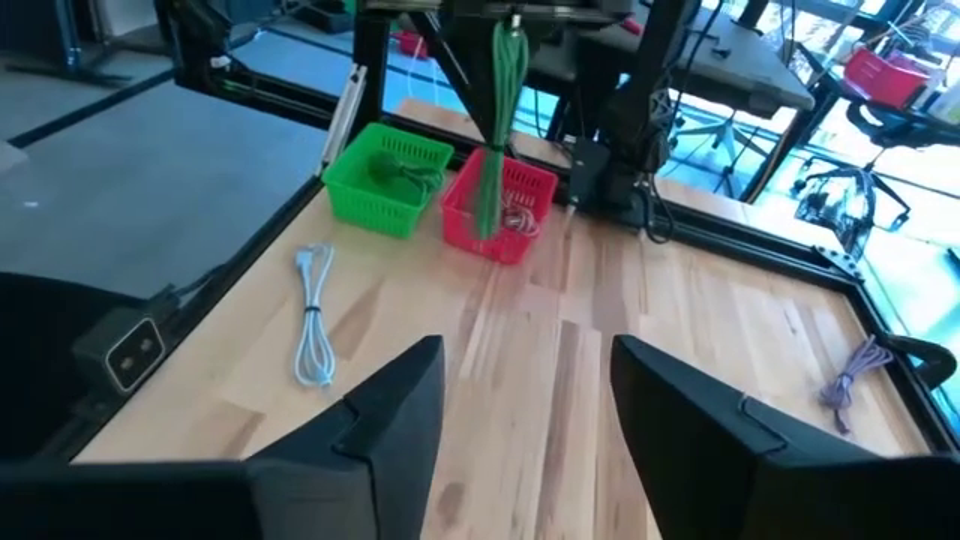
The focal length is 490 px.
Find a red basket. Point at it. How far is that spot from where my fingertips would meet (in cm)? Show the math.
Where the fingertips would meet: pixel (535, 354), depth ≈ 10.9 cm
Red basket: pixel (888, 83), depth ≈ 188.4 cm
Forward = object depth - fingertip depth = 188.4 - 10.9 = 177.5 cm
Right of the fingertips ≈ 155.6 cm
Down from the fingertips ≈ -75.6 cm
Total distance = √(forward² + right² + down²) = √(177.5² + 155.6² + (-75.6)²) = 247.9 cm
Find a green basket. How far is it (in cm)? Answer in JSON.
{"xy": [375, 207], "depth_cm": 53.2}
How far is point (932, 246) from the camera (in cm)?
294.9
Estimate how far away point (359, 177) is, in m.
0.597
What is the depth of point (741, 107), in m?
0.913
